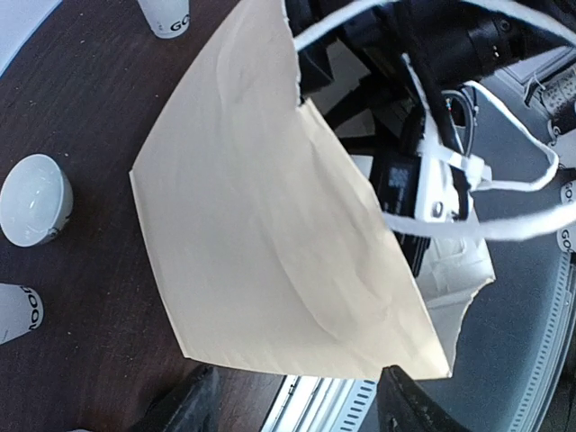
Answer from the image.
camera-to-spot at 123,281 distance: 338 millimeters
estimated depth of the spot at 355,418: 353 millimeters
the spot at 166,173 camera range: 213 millimeters
